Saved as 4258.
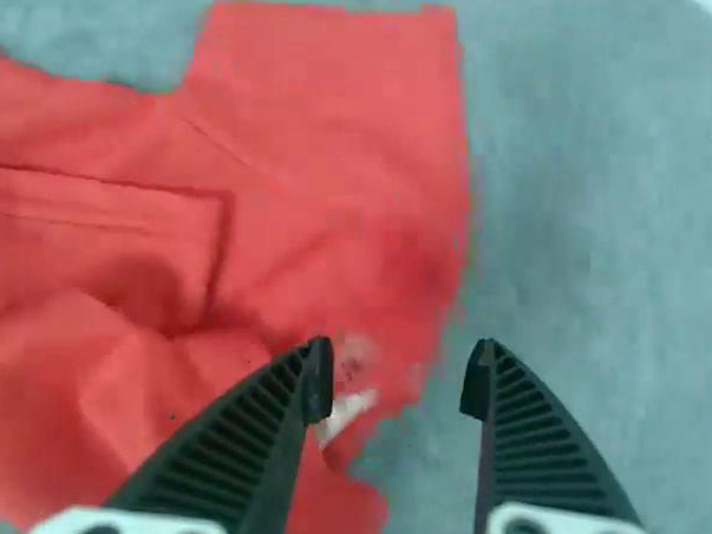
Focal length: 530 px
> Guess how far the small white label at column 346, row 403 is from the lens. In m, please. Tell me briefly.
That's 0.233 m.
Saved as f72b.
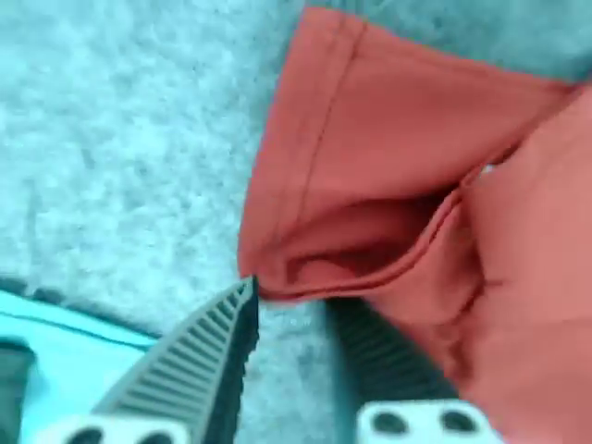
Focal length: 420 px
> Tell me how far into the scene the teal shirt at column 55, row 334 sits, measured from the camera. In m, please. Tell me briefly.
Estimated at 0.169 m.
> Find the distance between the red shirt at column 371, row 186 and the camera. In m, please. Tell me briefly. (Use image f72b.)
Roughly 0.132 m from the viewpoint.
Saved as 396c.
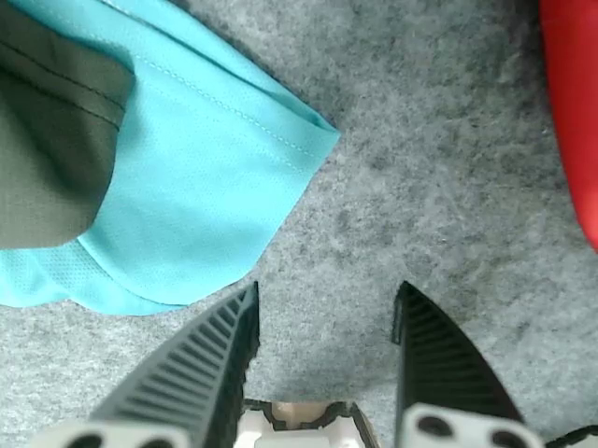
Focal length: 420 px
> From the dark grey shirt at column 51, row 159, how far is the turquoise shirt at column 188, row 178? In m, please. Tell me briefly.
0.046 m or so.
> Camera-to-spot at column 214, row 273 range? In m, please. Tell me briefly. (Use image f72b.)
I'd say 0.166 m.
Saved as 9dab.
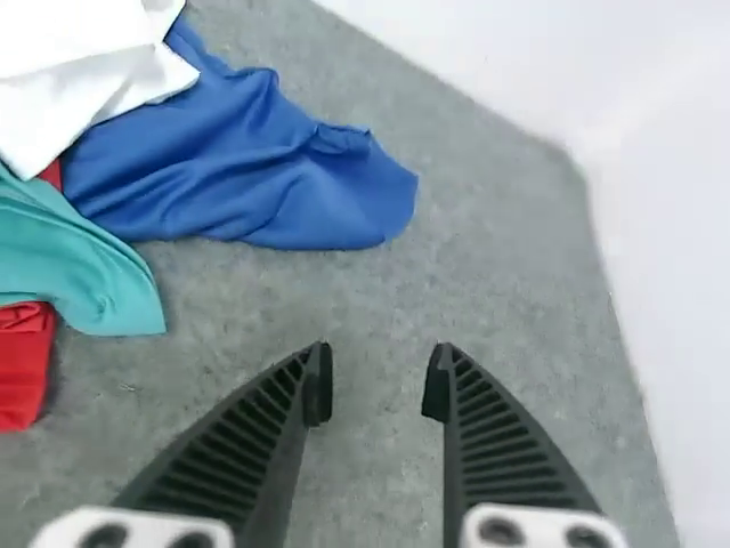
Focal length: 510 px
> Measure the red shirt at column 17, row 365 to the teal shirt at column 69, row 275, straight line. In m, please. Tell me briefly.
That's roughly 0.041 m.
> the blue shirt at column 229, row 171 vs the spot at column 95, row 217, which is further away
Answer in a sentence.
The blue shirt at column 229, row 171 is the more distant one.
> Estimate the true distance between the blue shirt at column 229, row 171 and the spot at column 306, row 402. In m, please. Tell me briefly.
It's about 0.215 m.
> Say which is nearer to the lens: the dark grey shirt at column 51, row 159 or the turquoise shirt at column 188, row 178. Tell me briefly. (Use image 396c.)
It looks like the dark grey shirt is nearer.
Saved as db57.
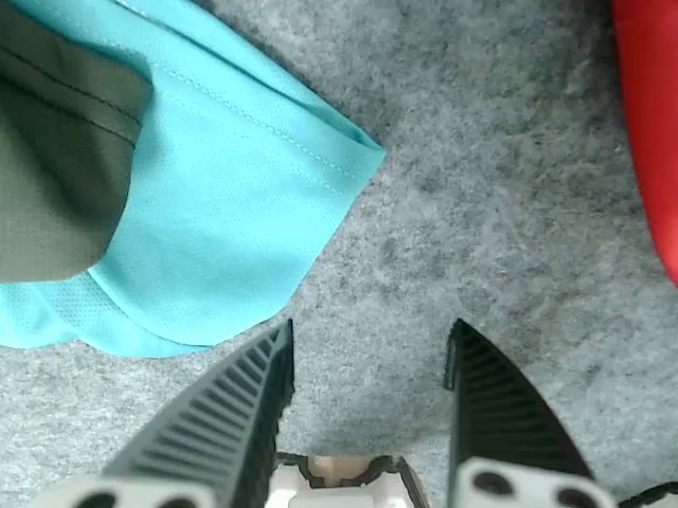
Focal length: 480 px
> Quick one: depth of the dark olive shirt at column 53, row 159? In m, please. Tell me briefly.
Estimated at 0.120 m.
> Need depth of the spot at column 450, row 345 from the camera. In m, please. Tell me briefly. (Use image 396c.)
Roughly 0.096 m.
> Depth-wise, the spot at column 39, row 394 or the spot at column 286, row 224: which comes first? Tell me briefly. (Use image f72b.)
That's the spot at column 286, row 224.
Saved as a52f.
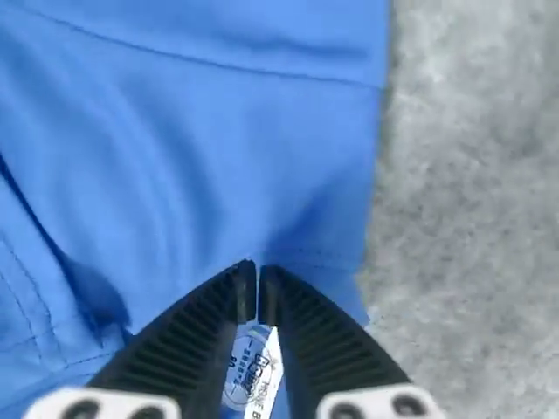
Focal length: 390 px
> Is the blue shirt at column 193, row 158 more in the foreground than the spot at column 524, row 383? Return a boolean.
true
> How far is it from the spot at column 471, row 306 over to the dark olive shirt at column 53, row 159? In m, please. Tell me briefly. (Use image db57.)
Looks like 0.152 m.
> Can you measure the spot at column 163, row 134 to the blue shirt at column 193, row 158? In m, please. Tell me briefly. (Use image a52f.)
Best guess: 0.011 m.
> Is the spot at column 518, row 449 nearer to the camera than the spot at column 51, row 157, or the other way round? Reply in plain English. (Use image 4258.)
The spot at column 518, row 449, by the look of it.
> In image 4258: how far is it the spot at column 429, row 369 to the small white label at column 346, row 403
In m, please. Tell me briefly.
Somewhere around 0.040 m.
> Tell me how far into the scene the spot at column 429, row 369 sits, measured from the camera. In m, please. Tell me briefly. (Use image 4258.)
Close to 0.240 m.
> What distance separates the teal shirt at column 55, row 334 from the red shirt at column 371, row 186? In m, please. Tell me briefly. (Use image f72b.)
0.138 m
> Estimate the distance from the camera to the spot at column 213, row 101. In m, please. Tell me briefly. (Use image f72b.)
About 0.139 m from the camera.
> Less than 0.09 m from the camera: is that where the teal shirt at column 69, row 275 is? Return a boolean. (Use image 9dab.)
false
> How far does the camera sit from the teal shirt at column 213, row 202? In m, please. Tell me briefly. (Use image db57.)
Looks like 0.155 m.
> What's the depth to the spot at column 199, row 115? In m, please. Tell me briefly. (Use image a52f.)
That's 0.119 m.
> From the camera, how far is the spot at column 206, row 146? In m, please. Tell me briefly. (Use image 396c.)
Estimated at 0.150 m.
